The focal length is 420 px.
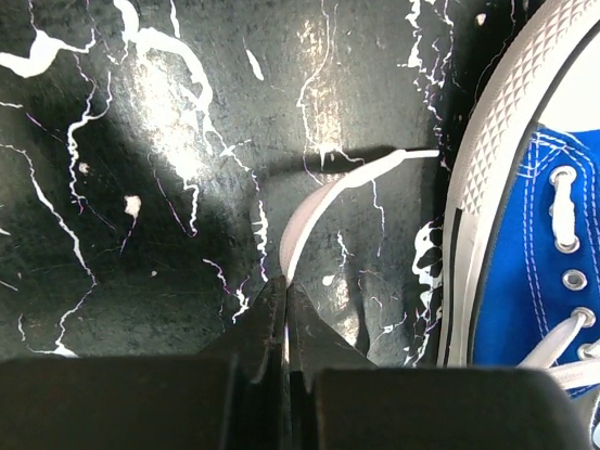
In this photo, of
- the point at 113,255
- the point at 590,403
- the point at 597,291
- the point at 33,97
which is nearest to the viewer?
the point at 33,97

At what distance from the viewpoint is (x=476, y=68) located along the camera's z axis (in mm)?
185

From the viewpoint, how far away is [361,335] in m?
0.214

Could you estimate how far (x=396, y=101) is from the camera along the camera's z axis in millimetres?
170

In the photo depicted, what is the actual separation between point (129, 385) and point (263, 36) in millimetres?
125

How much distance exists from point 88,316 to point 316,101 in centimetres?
10.8

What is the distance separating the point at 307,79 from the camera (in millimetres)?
147

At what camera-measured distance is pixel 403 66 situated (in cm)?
16.5

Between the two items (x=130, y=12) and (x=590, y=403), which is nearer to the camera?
(x=130, y=12)

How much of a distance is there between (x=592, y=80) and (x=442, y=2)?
65mm

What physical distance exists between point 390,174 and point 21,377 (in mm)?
165

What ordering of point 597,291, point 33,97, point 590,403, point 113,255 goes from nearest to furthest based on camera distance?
point 33,97
point 113,255
point 597,291
point 590,403

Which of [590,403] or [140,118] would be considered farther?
[590,403]

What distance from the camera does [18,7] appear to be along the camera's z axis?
4.04 inches

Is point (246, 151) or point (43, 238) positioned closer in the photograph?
point (43, 238)

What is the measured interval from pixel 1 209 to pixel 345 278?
132 mm

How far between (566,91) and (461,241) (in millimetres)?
73

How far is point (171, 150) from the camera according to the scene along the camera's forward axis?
133 millimetres

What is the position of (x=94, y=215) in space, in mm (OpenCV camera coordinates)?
(-63, -3, 129)

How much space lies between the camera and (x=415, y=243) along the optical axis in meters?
0.207

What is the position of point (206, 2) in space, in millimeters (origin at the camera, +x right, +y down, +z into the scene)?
(-27, -64, 123)

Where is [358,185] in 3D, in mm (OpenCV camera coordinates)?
(24, -16, 175)

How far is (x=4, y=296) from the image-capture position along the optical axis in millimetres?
125
